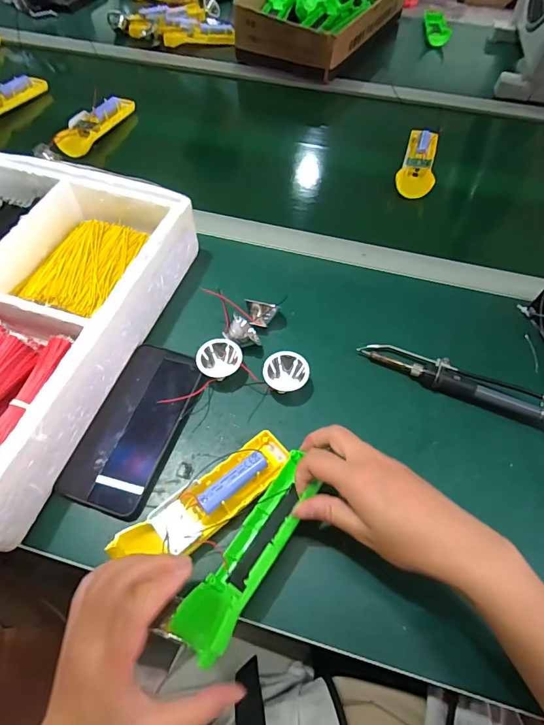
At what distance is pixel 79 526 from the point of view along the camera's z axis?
1.155ft

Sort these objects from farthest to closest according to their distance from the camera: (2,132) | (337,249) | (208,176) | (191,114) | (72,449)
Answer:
(208,176), (191,114), (2,132), (337,249), (72,449)

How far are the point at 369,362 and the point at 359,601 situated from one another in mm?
228

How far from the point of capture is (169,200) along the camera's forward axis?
0.453 metres

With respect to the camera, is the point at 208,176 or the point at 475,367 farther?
the point at 208,176

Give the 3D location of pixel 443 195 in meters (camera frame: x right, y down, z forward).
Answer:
(0.442, -0.430, 1.032)

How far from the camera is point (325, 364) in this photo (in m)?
0.438

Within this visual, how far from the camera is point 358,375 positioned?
1.418ft

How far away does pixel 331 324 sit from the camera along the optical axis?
463mm

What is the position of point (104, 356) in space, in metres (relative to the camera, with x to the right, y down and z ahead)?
(-0.157, -0.006, 0.377)

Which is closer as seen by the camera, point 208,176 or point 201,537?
point 201,537

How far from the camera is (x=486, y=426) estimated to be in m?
0.390

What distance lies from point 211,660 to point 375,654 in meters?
0.132

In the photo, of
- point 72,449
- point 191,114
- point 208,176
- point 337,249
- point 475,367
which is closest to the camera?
point 72,449

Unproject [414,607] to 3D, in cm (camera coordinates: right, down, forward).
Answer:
(11.2, 19.2, 31.4)

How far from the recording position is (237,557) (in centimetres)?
31.9

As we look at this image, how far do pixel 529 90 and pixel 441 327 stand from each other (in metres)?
0.542

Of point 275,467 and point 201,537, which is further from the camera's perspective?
point 275,467

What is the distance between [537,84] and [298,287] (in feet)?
1.964

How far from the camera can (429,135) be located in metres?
0.622

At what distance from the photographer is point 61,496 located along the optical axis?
355mm

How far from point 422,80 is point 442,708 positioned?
111.9 centimetres

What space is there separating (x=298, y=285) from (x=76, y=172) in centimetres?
29.7
